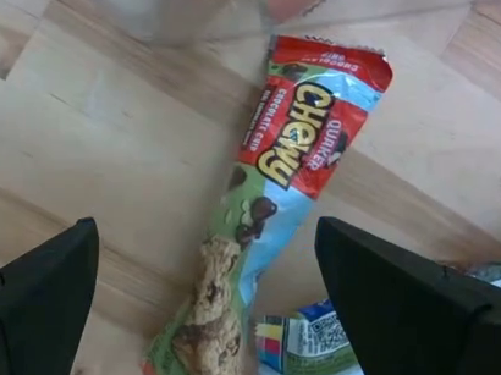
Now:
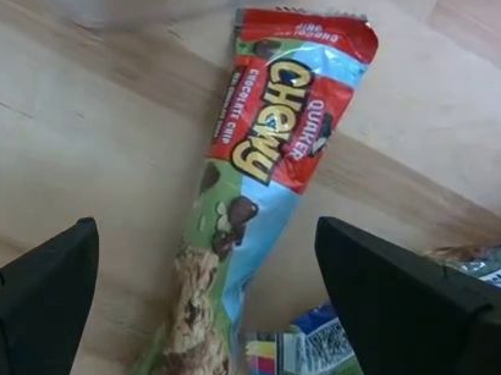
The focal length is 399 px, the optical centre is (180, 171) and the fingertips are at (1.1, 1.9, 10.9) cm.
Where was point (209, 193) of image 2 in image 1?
[236, 191]
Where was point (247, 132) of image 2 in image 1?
[273, 143]
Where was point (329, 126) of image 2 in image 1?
[344, 143]
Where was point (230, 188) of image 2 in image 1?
[254, 189]
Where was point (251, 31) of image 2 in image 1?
[282, 55]
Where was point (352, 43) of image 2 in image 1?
[370, 73]
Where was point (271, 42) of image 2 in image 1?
[299, 66]
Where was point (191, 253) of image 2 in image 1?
[216, 241]
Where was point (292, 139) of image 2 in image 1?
[311, 152]
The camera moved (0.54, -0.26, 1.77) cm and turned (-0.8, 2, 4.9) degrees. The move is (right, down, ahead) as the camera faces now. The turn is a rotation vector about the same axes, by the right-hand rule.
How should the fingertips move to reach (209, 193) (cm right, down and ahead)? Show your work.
Same point in image 1: (236, 191)
Lens distortion: small
With the camera's turn undone = (236, 191) rotated by (0.8, -2, -4.9) degrees = (223, 181)
Disparity in x = 223 − 209 = 14 px
Pixels from centre = 223 − 180 = 43 px
Depth = (focal length × move right − pixels from centre × move ahead) ÷ disparity = (399 × 0.54 − 43 × 1.77) ÷ 14 = (215.46 − 76.11) ÷ 14 = 139.35 ÷ 14 = 10.0 cm
Right of the camera = (x − centre x) × depth ÷ focal length = (209 − 180) × 10.0 ÷ 399 = 0.7 cm
Down from the camera = (y − centre y) × depth ÷ focal length = (193 − 171) × 10.0 ÷ 399 = 0.6 cm
From the fingertips = (right, down, depth) − fingertips = (0.7, 0.6, 10.0) − (1.1, 1.9, 10.9) = (-0.4, -1.3, -0.9) cm
Would the fingertips close on that exact spot? maybe
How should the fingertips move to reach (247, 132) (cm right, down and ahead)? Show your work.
Same point in image 1: (273, 143)
Lens distortion: small
With the camera's turn undone = (273, 143) rotated by (0.8, -2, -4.9) degrees = (256, 130)
Disparity in x = 256 − 247 = 9 px, too small to triangulate
Depth by eye ≈ 10.4 cm
Right of the camera = (x − centre x) × depth ÷ focal length = (247 − 180) × 10.4 ÷ 399 = 1.7 cm
Down from the camera = (y − centre y) × depth ÷ focal length = (132 − 171) × 10.4 ÷ 399 = -1.0 cm
From the fingertips = (right, down, depth) − fingertips = (1.7, -1.0, 10.4) − (1.1, 1.9, 10.9) = (0.6, -2.9, -0.5) cm
Would the fingertips close on that exact spot? no
